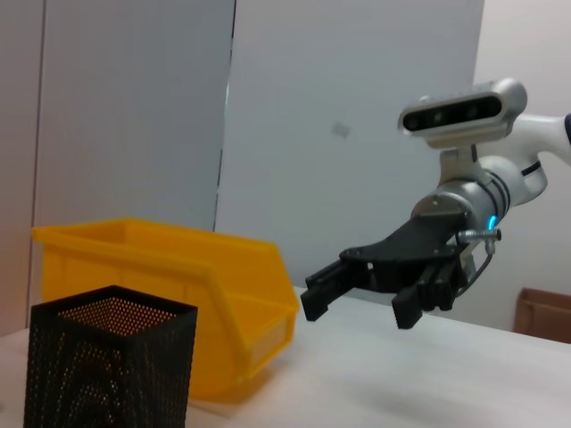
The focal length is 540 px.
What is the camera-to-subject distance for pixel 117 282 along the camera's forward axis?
0.472 m

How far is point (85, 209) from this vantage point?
64.4 centimetres

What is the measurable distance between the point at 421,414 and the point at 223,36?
0.664m

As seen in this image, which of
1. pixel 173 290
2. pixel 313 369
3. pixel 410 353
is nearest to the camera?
pixel 173 290

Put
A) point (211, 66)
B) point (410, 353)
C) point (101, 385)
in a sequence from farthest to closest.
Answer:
point (211, 66) → point (410, 353) → point (101, 385)

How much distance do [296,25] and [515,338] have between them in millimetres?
592

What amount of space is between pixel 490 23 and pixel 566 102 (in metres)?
0.500

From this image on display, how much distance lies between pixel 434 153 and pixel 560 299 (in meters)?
2.135

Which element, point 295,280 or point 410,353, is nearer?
point 410,353

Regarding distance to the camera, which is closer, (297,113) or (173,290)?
(173,290)

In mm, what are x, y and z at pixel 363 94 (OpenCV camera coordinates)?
(141, -204, 913)

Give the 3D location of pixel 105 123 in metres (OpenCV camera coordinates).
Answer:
(-0.208, -0.111, 0.654)

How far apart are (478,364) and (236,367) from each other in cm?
33.3

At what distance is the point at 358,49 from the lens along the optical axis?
90.6 cm

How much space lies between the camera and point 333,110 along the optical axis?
0.923m

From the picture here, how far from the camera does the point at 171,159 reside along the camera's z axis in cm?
80.6

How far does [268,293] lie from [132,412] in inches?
10.44

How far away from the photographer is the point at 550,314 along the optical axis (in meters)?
2.429

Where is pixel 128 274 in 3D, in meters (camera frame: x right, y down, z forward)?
(-0.130, 0.050, 0.467)

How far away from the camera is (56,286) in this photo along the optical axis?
498mm

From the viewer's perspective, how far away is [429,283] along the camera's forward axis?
37.7 cm

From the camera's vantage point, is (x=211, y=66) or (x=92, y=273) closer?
(x=92, y=273)

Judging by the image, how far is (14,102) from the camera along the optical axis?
0.528 meters
